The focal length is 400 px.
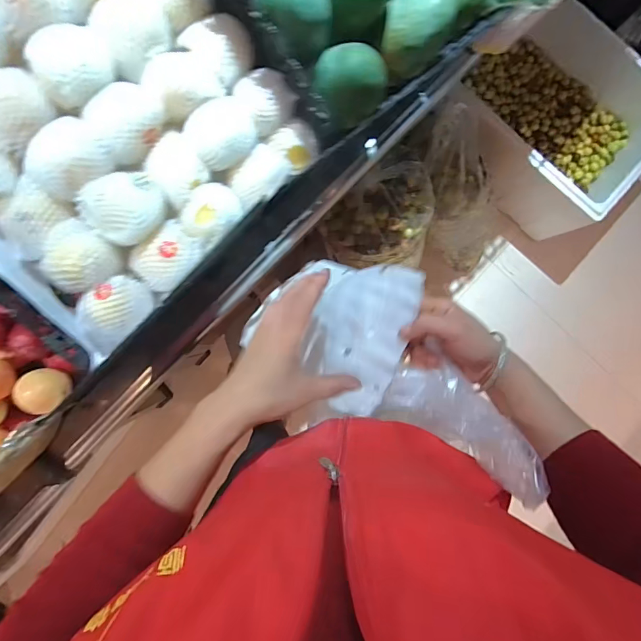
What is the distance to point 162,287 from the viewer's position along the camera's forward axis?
0.493 meters

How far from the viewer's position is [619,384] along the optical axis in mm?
1400

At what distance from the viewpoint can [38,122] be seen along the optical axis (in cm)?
41.1

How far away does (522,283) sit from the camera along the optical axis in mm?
1434

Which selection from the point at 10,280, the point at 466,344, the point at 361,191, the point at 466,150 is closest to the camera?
the point at 466,344

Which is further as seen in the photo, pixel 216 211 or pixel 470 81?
pixel 470 81

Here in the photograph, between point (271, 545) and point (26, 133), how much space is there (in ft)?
1.512

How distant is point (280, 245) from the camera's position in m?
0.594

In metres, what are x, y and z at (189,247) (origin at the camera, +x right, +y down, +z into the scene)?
(-0.161, -0.091, 0.489)

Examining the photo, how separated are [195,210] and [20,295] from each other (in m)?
0.213

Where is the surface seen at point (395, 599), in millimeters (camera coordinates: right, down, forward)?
(30, 111, 165)

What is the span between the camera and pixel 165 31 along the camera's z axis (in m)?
0.433

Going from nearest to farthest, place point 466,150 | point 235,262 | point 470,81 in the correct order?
point 235,262 → point 466,150 → point 470,81

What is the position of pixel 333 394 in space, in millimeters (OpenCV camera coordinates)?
(12, 65, 363)

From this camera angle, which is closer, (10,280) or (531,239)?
(10,280)

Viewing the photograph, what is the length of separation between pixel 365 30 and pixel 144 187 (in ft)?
1.054

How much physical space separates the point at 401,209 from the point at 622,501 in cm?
62.0

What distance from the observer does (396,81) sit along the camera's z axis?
1.682 ft

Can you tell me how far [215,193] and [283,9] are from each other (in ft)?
0.673

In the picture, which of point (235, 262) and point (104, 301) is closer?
point (104, 301)

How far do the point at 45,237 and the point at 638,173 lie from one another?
1.352 metres

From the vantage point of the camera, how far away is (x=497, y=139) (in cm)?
115.2

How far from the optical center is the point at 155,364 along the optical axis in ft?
1.903
